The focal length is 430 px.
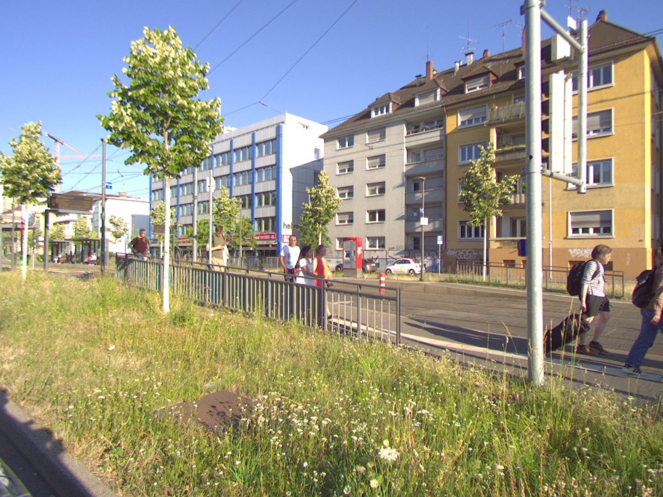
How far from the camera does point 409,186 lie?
43.3 meters

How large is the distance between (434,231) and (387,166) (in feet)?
27.2

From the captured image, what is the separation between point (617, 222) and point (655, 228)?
5295mm

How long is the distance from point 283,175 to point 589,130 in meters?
50.7

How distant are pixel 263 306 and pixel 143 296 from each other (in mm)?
3540

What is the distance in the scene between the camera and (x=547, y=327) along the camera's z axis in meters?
8.60

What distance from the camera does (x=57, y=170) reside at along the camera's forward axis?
15.4 m

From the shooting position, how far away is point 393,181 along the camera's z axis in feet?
142

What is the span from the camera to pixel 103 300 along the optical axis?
9.43 metres

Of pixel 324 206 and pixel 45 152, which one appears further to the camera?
pixel 324 206

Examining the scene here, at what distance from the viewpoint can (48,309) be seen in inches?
353

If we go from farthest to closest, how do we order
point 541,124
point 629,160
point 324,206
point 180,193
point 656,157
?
point 180,193 → point 656,157 → point 629,160 → point 324,206 → point 541,124

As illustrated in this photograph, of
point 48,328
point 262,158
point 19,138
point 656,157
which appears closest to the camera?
point 48,328

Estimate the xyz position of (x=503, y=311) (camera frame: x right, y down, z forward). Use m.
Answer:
(4.33, 1.55, 10.89)

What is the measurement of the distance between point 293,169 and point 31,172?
4313 centimetres

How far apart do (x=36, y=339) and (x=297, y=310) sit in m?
3.93

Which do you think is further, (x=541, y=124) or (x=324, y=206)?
(x=324, y=206)

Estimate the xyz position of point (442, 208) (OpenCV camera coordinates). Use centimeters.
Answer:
(1024, -358, 3976)

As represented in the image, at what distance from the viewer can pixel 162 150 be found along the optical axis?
767 cm

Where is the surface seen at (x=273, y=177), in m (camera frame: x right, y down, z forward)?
(-8.19, -9.79, 60.77)

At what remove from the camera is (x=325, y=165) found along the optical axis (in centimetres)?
4940

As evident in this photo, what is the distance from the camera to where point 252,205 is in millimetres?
58188

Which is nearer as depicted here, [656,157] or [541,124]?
[541,124]
